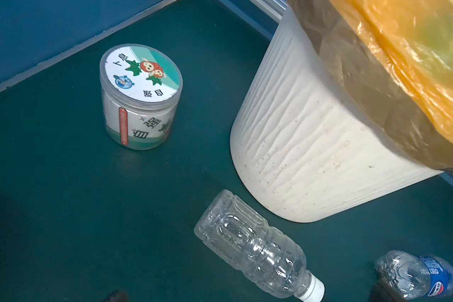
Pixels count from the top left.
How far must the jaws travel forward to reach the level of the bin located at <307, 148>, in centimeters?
14.8 centimeters

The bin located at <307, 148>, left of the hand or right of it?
right

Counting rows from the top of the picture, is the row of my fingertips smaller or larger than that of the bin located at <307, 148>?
larger

